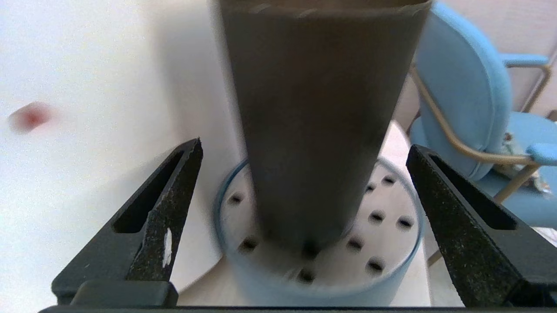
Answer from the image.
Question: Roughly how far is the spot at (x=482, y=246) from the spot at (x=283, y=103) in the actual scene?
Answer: About 2.7in.

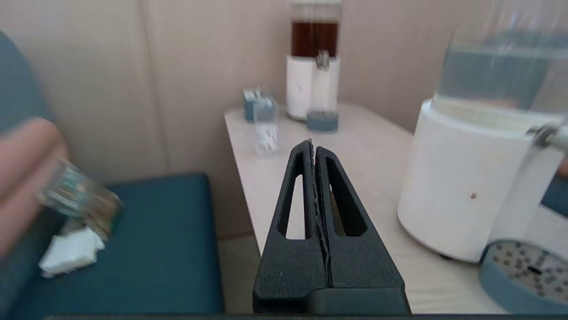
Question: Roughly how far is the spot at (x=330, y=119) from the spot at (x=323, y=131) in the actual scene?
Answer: About 1.9in.

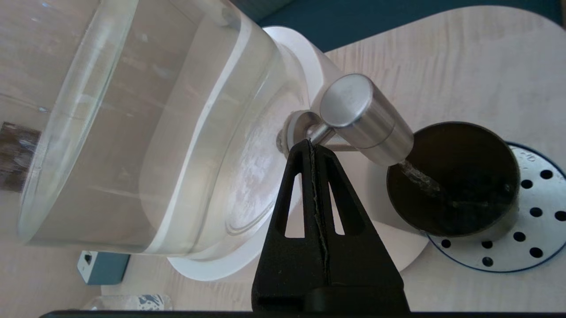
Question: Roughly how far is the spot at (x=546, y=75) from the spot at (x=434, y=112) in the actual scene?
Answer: About 4.2in.

